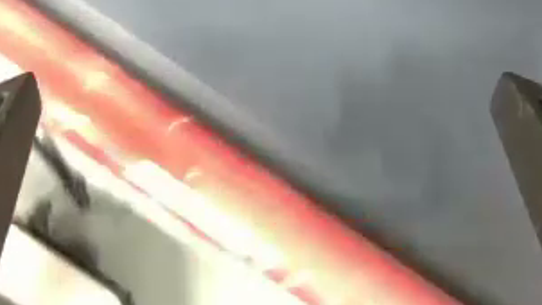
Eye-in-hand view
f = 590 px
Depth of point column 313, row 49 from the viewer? Roughly 8.0 in.
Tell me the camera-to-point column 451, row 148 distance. Roughly 7.9 in from the viewpoint.
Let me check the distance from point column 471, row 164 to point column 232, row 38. Close to 3.5 in.
